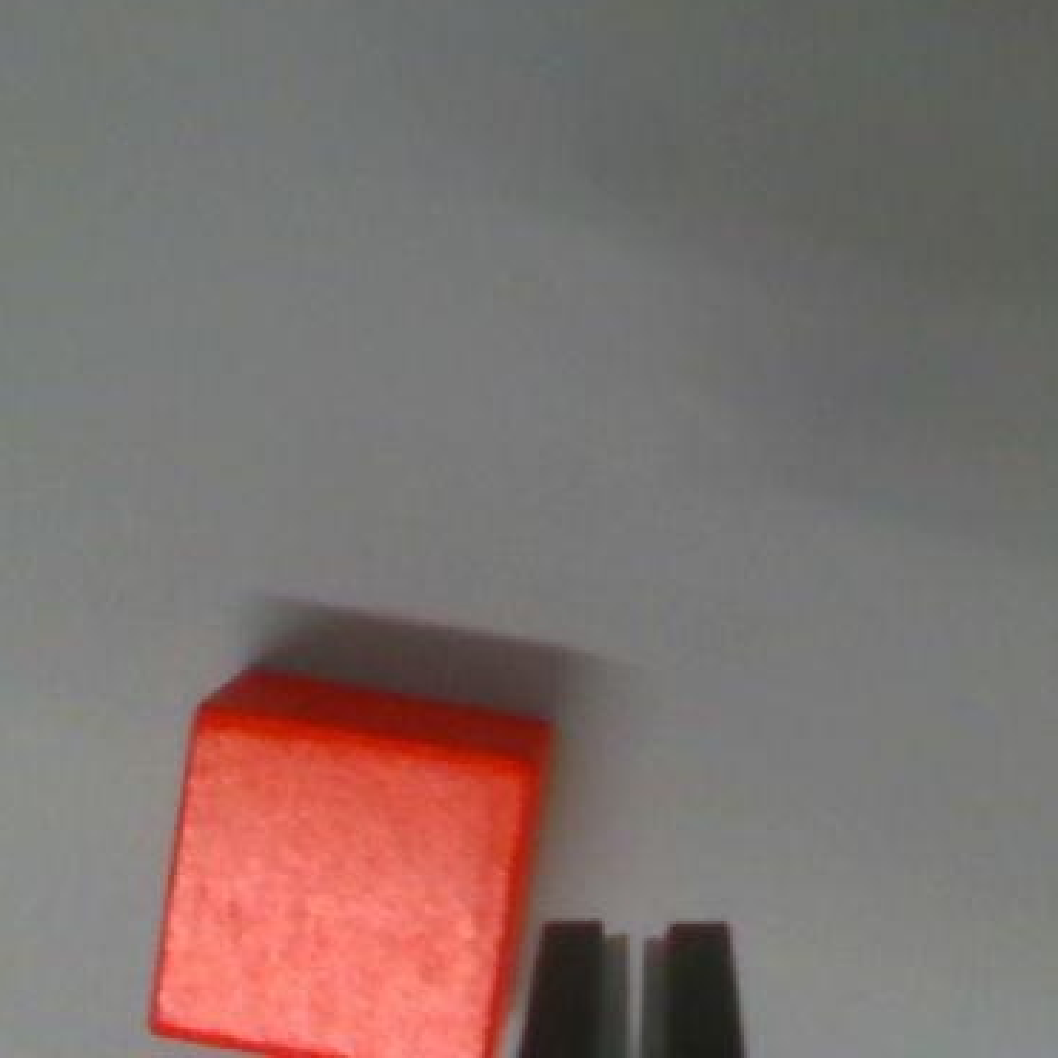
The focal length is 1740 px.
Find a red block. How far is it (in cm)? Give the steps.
Location: (355, 831)
Edges: (175, 848), (518, 906)
Size in the image = sqrt((518 - 175)^2 + (906 - 848)^2) = 348 px
True size ≈ 4.5 cm
Depth = focal length * true size / size in the image = 1740 * 4.5 / 348 = 22.5 cm
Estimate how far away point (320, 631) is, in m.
0.244
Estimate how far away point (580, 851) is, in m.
0.244
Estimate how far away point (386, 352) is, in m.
0.240
